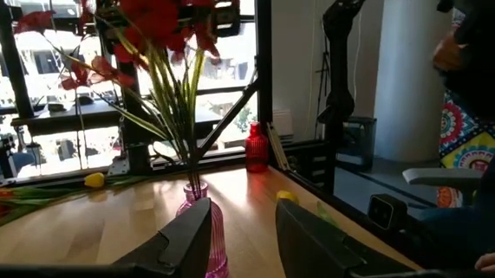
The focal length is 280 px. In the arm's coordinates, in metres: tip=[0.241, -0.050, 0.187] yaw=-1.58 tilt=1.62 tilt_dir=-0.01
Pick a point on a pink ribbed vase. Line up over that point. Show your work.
Pink ribbed vase: pixel (216, 271)
Going straight down, the gripper lands: below the image
Error right in the image ≈ -0.030 m
Error up in the image ≈ 0.202 m
Image right, in the arm's axes = (cos(yaw), sin(yaw)) = (cos(-1.58), sin(-1.58)) = (-0.009, -1.000)
Image up, in the arm's axes = (-sin(yaw), cos(yaw)) = (1.000, -0.009)
Move = error right · image right + error up · image up = -0.030 · (-0.009, -1.000) + 0.202 · (1.000, -0.009) = (0.202, 0.028) m
Goal = tip + move = (0.241, -0.050) + (0.202, 0.028) = (0.443, -0.022) m
Length of the move = √(0.202² + 0.028²) = 0.204 m
Lined up already (within 0.02 m)? 0.204 ≥ 0.02, so no
